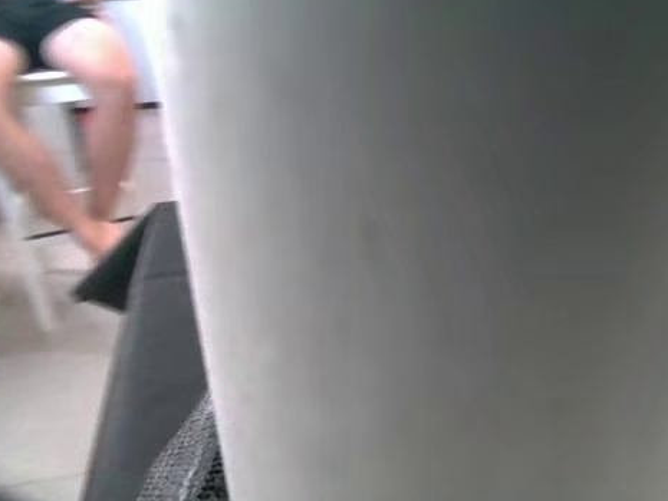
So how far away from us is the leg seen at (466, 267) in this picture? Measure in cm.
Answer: 4.7 centimetres
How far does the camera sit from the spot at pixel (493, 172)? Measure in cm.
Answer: 4.5 centimetres
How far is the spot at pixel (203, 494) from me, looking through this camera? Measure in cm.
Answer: 6.4 centimetres
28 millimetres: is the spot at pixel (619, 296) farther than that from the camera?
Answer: Yes
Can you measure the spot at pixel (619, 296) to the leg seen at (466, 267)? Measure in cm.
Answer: 1.3 centimetres
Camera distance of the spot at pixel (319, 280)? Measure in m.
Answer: 0.051 metres
